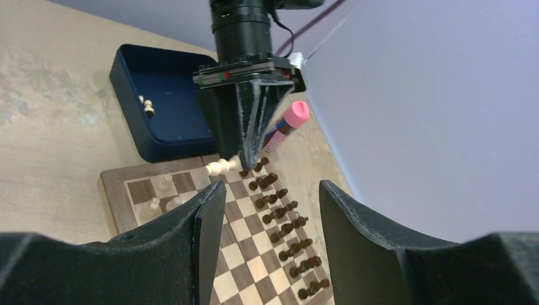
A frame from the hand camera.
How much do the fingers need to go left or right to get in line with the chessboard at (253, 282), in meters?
My estimate is 0.028 m left.
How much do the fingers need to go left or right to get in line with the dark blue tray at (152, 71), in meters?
My estimate is 0.220 m left.
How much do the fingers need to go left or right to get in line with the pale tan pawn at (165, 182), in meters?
My estimate is 0.148 m left.
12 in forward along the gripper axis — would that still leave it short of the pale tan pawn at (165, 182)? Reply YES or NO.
NO
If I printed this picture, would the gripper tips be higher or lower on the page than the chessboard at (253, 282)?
The gripper tips are higher in the picture.
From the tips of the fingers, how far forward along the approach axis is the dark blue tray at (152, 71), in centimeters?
35.0 cm forward.
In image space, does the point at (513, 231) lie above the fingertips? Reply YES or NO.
NO.
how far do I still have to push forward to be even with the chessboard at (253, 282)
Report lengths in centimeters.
Around 2.2 cm to go.
